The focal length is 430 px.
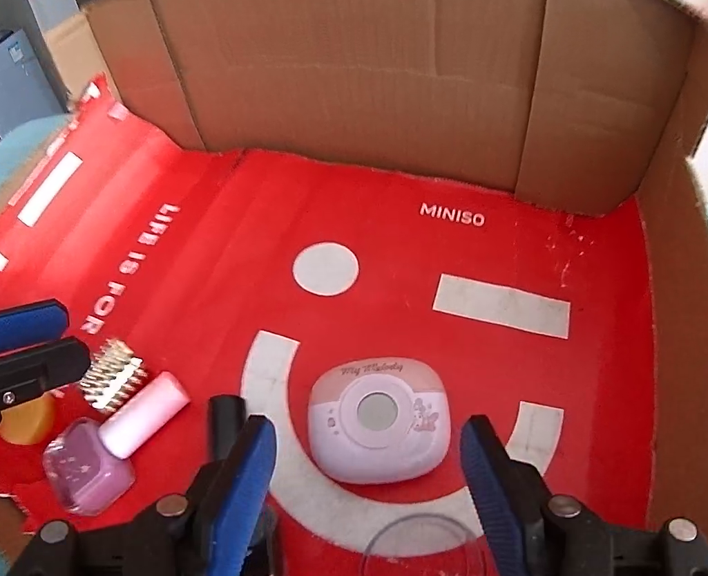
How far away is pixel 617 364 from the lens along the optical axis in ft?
0.502

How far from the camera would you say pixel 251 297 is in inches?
7.95

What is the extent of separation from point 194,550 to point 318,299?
143mm

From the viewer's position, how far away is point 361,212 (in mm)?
229

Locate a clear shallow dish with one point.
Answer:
[424, 572]

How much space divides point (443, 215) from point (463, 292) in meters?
0.050

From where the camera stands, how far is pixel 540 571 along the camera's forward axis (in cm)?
5.4

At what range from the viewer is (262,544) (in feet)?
0.398

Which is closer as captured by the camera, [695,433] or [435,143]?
[695,433]

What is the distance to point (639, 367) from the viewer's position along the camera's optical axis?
0.140 meters

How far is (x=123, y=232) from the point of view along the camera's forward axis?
243mm

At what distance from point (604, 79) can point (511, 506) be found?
0.177m

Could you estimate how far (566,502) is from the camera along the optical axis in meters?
0.066

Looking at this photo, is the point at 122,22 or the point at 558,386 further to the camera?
the point at 122,22

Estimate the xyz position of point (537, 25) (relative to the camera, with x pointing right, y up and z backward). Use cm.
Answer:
(7.7, 11.5, -14.4)

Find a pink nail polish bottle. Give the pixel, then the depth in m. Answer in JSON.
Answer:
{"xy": [117, 446], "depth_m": 0.146}

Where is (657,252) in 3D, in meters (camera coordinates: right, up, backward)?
(0.134, 0.018, -0.153)

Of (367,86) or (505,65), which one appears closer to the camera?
(505,65)

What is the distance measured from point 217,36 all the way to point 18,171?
14.9 centimetres
